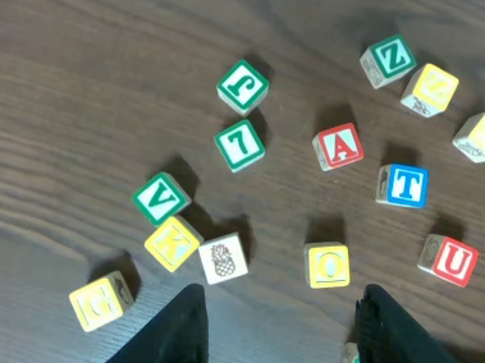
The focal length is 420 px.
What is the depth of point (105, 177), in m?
0.336
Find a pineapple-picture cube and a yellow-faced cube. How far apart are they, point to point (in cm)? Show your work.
Pineapple-picture cube: pixel (223, 263), depth ≈ 30.6 cm
Yellow-faced cube: pixel (325, 257), depth ≈ 31.3 cm
Gap across the image ≈ 7.6 cm
Depth gap = 31.3 − 30.6 = 0.7 cm
Distance = √(gap across the image² + depth gap²) = √(7.6² + 0.7²) = 7.6 cm
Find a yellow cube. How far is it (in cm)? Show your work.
Pixel: (434, 84)
Edge pixels: (418, 113), (441, 69)
Apparent size = √((441 − 418)² + (113 − 69)²) = 50 px
Real size ≈ 3.9 cm
Depth = focal length × real size ÷ apparent size = 420 × 3.9 ÷ 50 = 32.8 cm
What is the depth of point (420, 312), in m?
0.344
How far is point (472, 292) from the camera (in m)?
0.348
